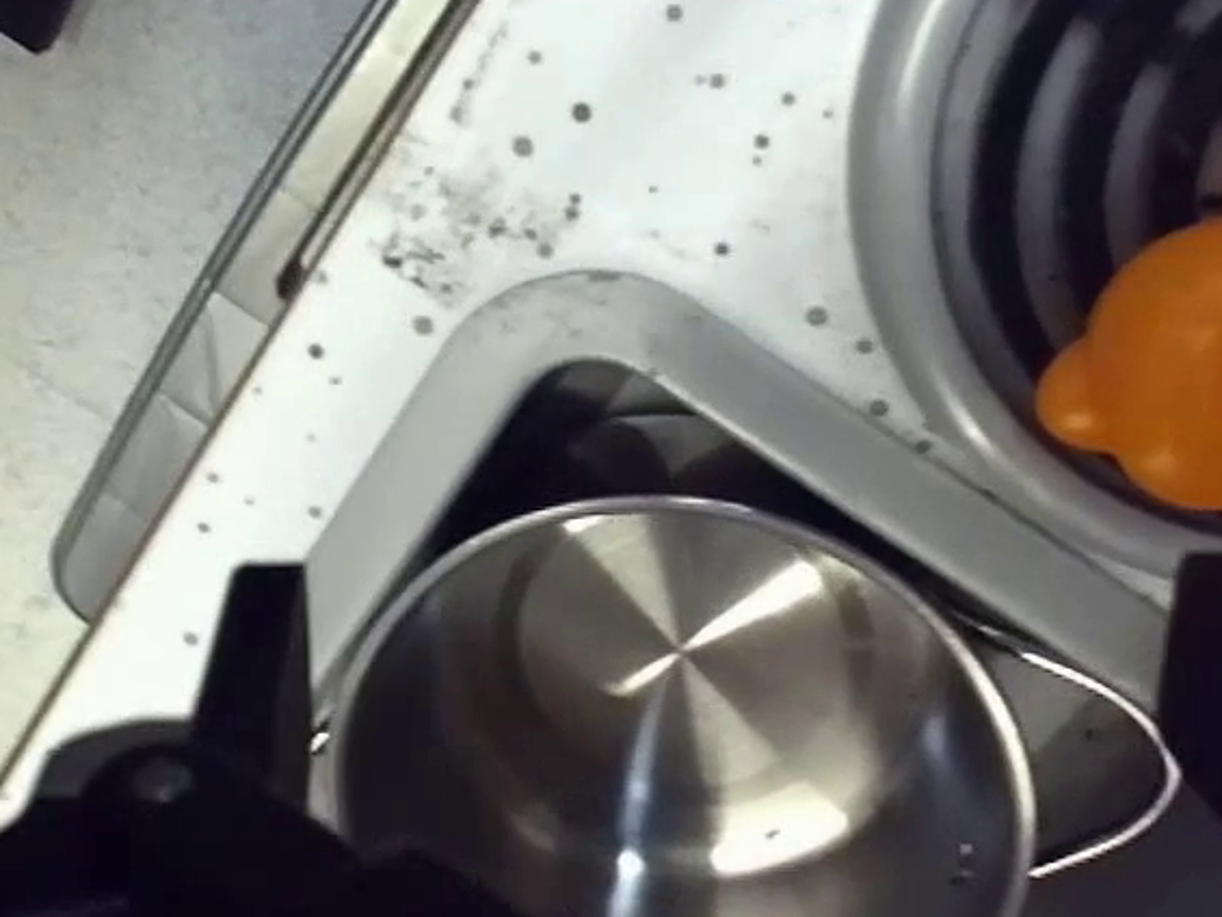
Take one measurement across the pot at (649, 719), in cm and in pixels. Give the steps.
Actual size: about 12.0 cm
Opposite edges: (396, 597), (1021, 899)
Size in pixels = sqrt((1021 - 396)^2 + (899 - 597)^2) = 694 px
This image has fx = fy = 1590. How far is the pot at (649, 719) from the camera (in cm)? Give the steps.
Distance = focal length * actual size / size in pixels = 1590 * 12.0 / 694 = 27.5 cm
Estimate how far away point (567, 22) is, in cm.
23.8
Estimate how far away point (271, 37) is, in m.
0.833
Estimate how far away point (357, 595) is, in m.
0.279
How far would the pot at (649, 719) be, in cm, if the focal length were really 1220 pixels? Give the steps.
Distance = focal length * actual size / size in pixels = 1220 * 12.0 / 694 = 21.1 cm
